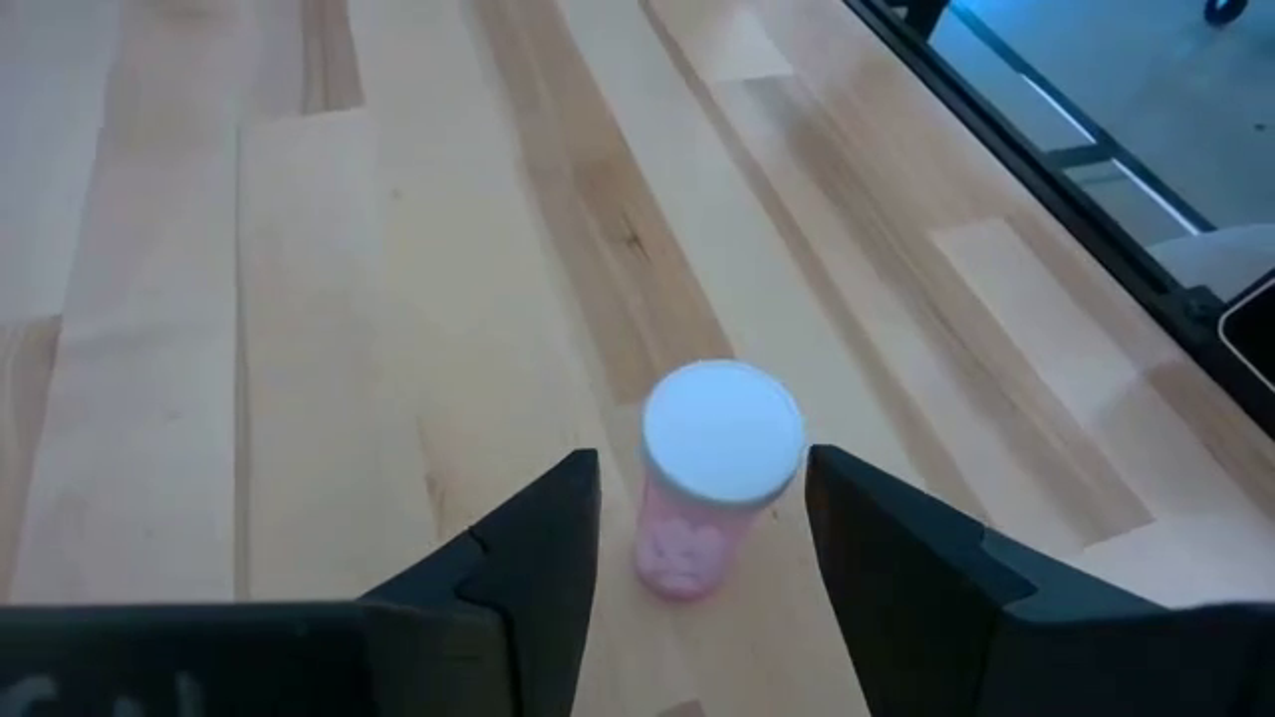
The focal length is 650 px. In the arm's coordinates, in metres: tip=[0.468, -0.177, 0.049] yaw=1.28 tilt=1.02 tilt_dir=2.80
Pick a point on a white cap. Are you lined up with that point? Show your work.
White cap: pixel (722, 431)
Where the gripper would land if it went straight down: (703, 477)
Gap right in the image: about 0.002 m
Gap up in the image: about 0.004 m
Image right, in the arm's axes = (cos(yaw), sin(yaw)) = (cos(1.28), sin(1.28)) = (0.287, 0.958)
Image up, in the arm's axes = (-sin(yaw), cos(yaw)) = (-0.958, 0.287)
Move = gap right * image right + gap up * image up = 0.002 * (0.287, 0.958) + 0.004 * (-0.958, 0.287) = (-0.003, 0.003) m
New position = tip + move = (0.468, -0.177) + (-0.003, 0.003) = (0.465, -0.174) m
Length of the move = sqrt((-0.003)^2 + 0.003^2) = 0.004 m
Lined up (within 0.02 m)? 0.004 < 0.02, so yes
